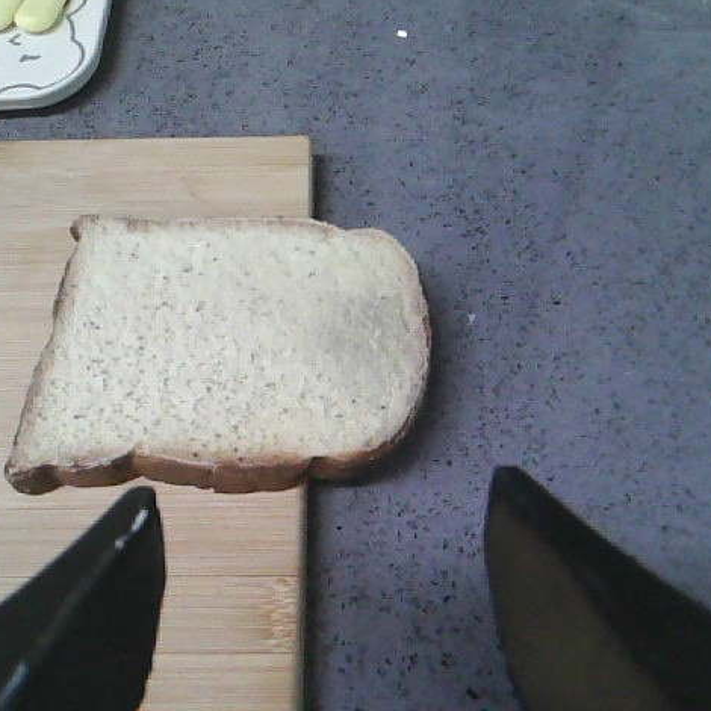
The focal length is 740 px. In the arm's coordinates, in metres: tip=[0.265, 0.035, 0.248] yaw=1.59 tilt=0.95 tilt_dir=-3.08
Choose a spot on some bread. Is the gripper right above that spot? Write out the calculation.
Bread: at (224, 354)
Spot straight below the gripper: (368, 685)
Offset right in the picture ≈ -0.044 m
Offset up in the picture ≈ 0.102 m
Picture right, in the arm's axes = (cos(yaw), sin(yaw)) = (cos(1.59), sin(1.59)) = (-0.019, 1.000)
Picture up, in the arm's axes = (-sin(yaw), cos(yaw)) = (-1.000, -0.019)
Move = offset right × picture right + offset up × picture up = -0.044 × (-0.019, 1.000) + 0.102 × (-1.000, -0.019) = (-0.101, -0.046) m
Goal = tip + move = (0.265, 0.035) + (-0.101, -0.046) = (0.164, -0.011) m
Distance to move = √((-0.101)² + (-0.046)²) = 0.111 m
Lined up (within 0.02 m)? 0.111 ≥ 0.02, so no
